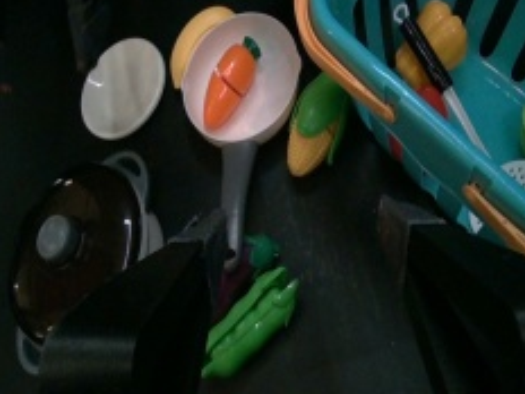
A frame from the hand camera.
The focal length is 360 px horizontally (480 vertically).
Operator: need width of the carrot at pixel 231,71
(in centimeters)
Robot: Looks like 3.2 cm.
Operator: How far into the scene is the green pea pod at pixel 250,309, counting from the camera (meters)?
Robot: Estimated at 0.282 m.
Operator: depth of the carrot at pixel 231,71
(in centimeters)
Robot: Close to 35.2 cm.
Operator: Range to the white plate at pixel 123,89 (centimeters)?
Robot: About 40.8 cm.
